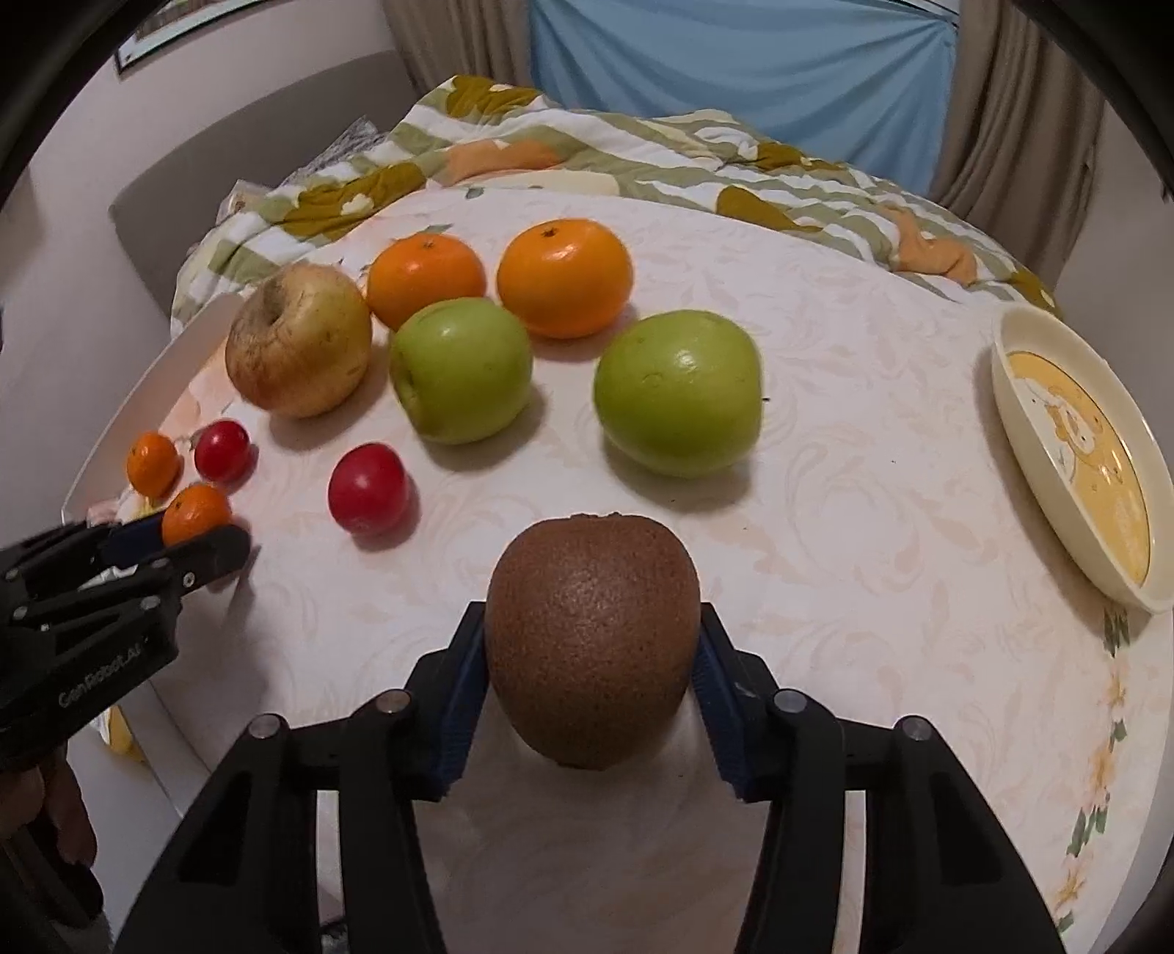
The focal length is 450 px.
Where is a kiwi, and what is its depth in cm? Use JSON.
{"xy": [593, 607], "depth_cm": 9.3}
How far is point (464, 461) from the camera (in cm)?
16.3
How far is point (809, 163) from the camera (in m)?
0.74
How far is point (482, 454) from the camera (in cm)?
16.4
